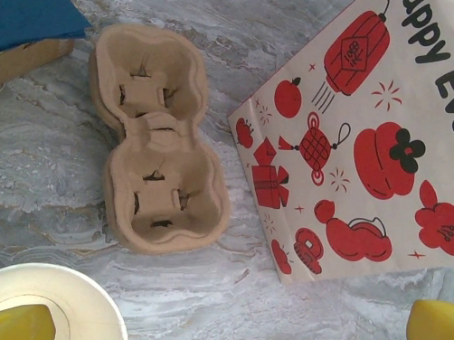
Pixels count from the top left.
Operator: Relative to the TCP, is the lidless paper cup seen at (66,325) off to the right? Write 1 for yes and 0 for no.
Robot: 0
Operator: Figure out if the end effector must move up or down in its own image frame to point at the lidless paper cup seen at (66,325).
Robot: Down.
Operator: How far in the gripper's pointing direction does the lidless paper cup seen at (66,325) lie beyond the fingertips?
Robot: 4.7 inches.
